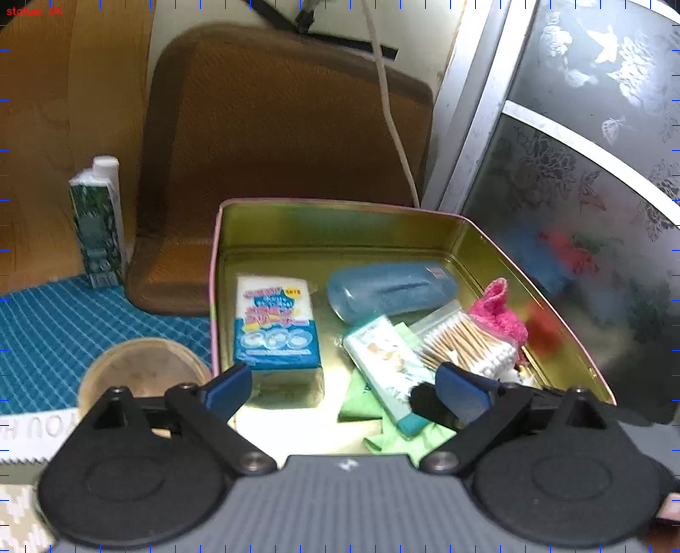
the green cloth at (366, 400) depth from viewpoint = 22.3 centimeters.
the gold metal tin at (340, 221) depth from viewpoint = 34.1 centimeters.
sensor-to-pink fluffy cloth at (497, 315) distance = 26.9 centimeters.
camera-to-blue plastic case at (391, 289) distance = 29.3 centimeters.
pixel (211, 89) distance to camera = 24.9 centimeters.
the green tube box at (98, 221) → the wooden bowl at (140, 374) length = 17.8 centimeters.
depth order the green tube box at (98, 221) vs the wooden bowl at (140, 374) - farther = The green tube box.
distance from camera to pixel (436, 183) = 48.6 centimeters.
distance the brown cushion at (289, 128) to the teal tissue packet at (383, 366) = 26.1 centimeters.
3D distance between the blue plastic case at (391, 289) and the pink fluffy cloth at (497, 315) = 10.2 centimeters.
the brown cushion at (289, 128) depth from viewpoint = 31.1 centimeters.
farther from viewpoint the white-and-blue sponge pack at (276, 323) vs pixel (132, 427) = The white-and-blue sponge pack at (276, 323).
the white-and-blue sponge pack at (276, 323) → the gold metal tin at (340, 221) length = 15.9 centimeters.
